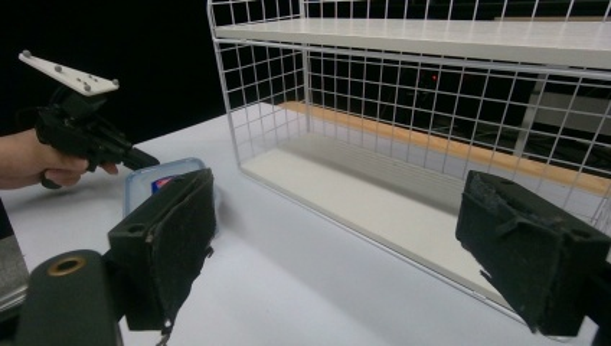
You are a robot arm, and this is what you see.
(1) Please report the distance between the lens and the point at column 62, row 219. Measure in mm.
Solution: 393
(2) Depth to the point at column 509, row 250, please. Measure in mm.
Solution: 75
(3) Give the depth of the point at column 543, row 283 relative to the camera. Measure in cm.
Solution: 6.5
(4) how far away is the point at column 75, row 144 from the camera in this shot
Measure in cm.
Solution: 36.4
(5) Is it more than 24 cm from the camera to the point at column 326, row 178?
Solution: yep
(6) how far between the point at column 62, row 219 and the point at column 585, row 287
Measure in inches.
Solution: 19.4
